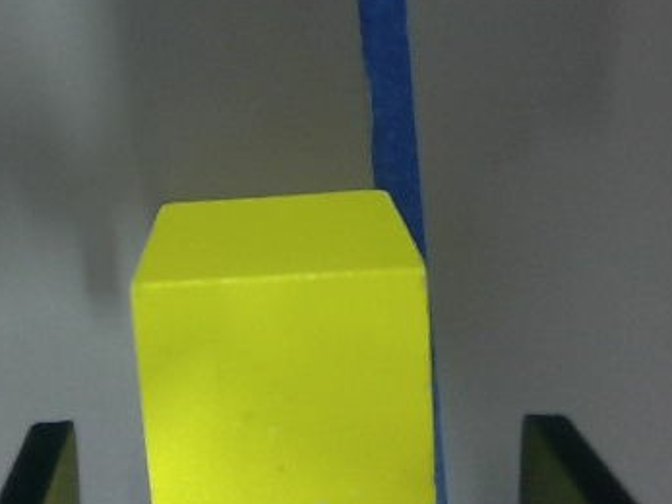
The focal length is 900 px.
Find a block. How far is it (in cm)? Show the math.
Position in the image: (279, 307)
Opposite edges: (141, 378), (429, 365)
Apparent size = √((429 - 141)² + (378 - 365)²) = 288 px
Real size ≈ 4.9 cm
Distance from the camera = focal length × real size / apparent size = 900 × 4.9 / 288 = 15.3 cm
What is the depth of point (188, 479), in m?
0.15
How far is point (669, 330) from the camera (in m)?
0.20
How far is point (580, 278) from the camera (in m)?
0.20
